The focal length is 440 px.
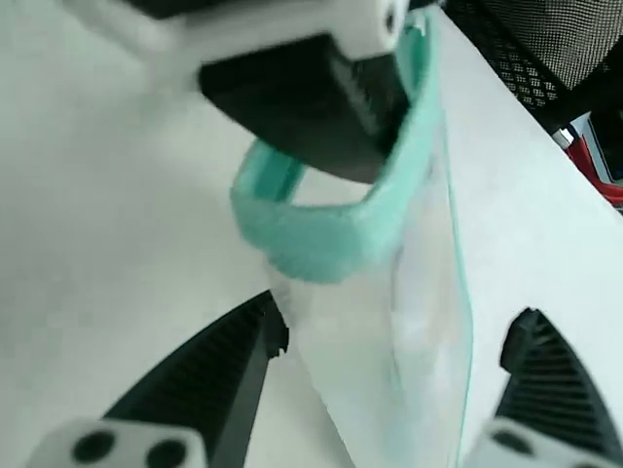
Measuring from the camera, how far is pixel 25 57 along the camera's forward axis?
0.226 m

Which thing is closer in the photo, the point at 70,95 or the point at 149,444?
the point at 149,444

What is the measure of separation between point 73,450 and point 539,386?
0.275ft

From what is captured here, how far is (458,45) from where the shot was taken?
15.66 inches

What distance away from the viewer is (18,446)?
16.4 centimetres

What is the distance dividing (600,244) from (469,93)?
0.168m

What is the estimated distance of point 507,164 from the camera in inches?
14.22

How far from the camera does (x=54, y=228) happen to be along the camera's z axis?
200mm

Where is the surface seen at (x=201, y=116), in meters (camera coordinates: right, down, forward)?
(-0.061, -0.065, 0.259)

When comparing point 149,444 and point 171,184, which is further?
point 171,184

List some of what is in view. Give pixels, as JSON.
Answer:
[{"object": "teal band", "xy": [320, 234]}, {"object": "pouch", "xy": [408, 322]}]

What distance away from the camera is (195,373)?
3.63 inches

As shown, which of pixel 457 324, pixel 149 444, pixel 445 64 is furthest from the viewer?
pixel 445 64

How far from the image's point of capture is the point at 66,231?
202mm

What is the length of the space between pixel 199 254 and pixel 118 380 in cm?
6.8

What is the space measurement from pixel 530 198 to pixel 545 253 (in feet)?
0.152

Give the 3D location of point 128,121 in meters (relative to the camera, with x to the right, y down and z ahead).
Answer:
(-0.096, -0.057, 0.237)

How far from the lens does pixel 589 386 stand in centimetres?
8.6
